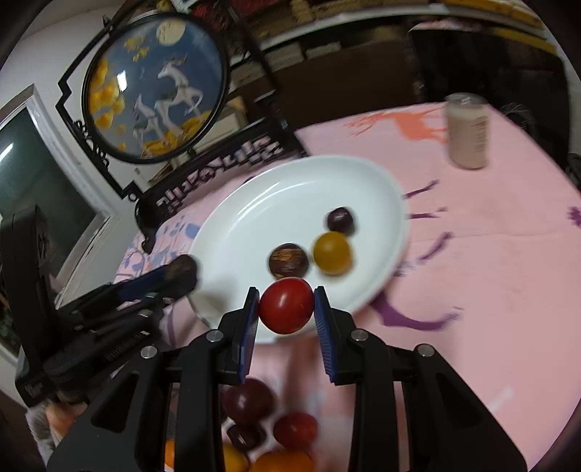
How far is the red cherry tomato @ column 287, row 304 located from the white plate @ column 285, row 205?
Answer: 209 millimeters.
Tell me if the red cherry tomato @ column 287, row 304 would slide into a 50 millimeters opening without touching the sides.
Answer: Yes.
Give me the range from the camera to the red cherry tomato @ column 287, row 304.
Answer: 109 millimeters.
